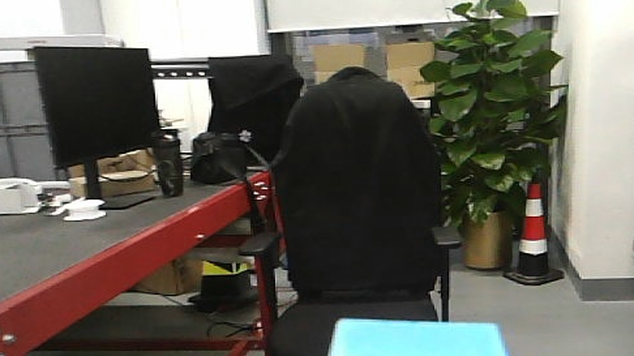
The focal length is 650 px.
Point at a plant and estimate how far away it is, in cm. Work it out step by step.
Pixel: (496, 121)
Endpoints: (479, 0), (516, 217)
Span in the image = √((516 − 479)² + (217 − 0)²) = 220 px
Actual span ≈ 109.4 cm
Depth = focal length × actual span ÷ span in the image = 650 × 109.4 ÷ 220 = 323.2 cm
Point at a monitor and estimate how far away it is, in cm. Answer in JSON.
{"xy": [95, 89], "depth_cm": 183.9}
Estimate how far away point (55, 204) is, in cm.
195.4
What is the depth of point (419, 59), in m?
3.262
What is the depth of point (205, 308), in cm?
308.6
